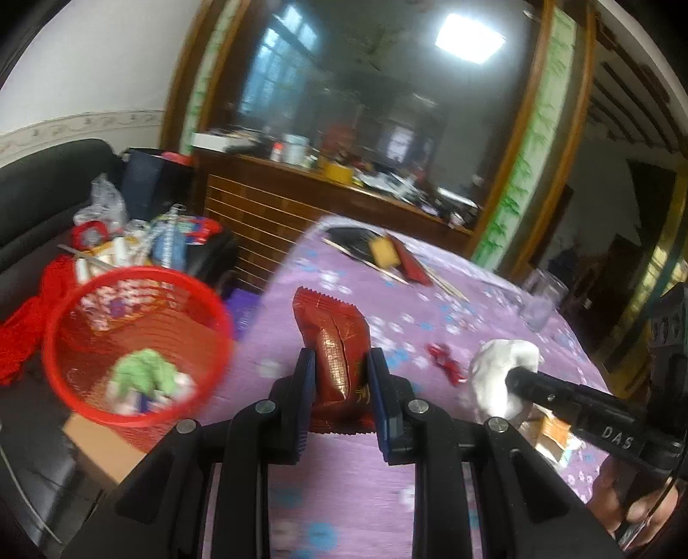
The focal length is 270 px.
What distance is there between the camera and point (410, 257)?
1.957ft

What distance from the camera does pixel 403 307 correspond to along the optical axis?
458 mm

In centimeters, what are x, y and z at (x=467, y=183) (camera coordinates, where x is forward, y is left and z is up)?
(96.3, -52.6, 43.6)

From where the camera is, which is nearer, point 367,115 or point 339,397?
point 339,397

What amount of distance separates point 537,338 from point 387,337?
1.570 feet

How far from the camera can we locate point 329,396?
0.359 ft

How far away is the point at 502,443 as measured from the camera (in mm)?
55

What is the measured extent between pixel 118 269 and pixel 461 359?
0.503 m

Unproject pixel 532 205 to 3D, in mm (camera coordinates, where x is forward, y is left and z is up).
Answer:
(905, -836, 362)

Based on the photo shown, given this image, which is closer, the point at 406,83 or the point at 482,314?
the point at 482,314

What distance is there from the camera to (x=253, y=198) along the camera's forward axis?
0.956 meters

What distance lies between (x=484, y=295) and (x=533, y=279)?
0.541 feet

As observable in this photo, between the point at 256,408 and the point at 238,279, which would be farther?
the point at 238,279

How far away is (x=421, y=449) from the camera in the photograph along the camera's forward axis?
64 millimetres

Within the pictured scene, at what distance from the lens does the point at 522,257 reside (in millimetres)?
929

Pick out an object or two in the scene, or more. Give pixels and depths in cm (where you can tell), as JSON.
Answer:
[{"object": "red mesh basket", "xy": [137, 348]}, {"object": "purple flowered tablecloth", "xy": [344, 494], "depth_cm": 17.1}, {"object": "black sofa", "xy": [38, 202]}, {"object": "dark red foil snack wrapper", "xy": [333, 339], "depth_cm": 12.2}, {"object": "small red scrap", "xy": [445, 361], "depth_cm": 33.8}]

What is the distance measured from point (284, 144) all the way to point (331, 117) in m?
0.241

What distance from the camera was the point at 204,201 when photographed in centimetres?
102.6
